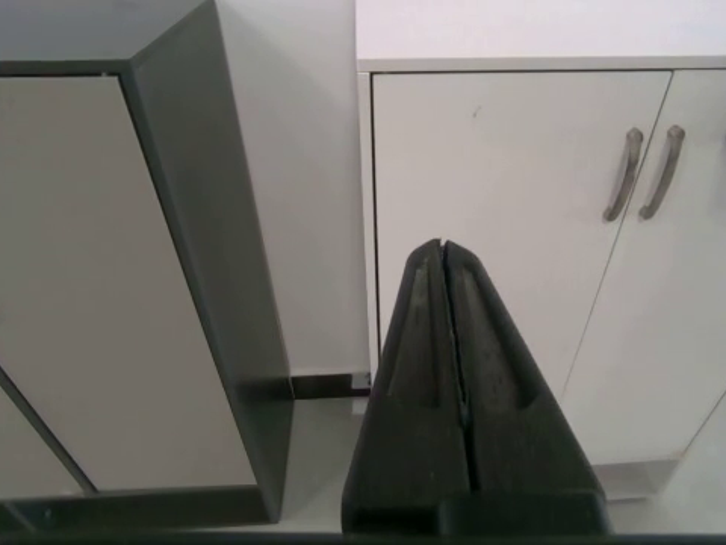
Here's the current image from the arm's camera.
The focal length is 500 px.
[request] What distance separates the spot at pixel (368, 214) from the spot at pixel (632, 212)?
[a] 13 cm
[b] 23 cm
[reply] [b]
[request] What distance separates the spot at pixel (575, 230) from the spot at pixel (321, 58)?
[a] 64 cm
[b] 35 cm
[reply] [b]
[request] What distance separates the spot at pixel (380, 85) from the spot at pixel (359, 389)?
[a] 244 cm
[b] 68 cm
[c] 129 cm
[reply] [b]
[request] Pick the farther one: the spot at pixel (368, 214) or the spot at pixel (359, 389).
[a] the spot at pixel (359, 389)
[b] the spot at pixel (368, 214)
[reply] [a]
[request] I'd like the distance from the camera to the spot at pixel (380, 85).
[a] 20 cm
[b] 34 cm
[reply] [b]
